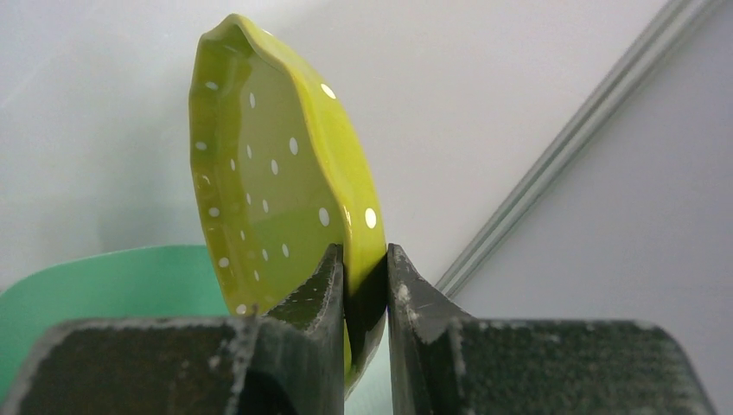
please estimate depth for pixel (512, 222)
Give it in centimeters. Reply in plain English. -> 59.5 cm from the camera.
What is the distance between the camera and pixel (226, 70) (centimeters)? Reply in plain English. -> Roughly 20.7 cm from the viewpoint.
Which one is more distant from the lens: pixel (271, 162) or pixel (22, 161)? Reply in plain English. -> It's pixel (22, 161).
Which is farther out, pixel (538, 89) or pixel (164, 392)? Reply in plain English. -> Pixel (538, 89), by depth.
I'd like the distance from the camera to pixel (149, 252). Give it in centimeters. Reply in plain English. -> Maybe 31.2 cm.
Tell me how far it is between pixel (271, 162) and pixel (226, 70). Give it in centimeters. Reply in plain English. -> That's roughly 6.1 cm.
